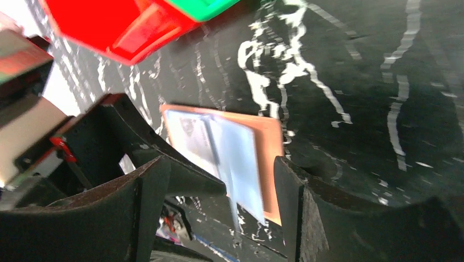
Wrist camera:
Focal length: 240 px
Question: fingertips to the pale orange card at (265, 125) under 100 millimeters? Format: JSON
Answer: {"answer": true}

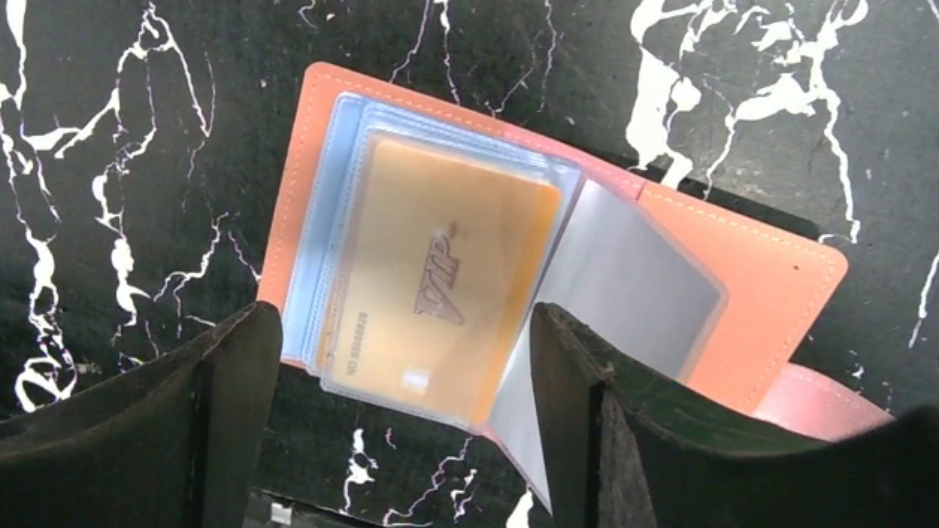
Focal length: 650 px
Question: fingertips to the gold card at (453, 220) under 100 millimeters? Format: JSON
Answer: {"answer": true}

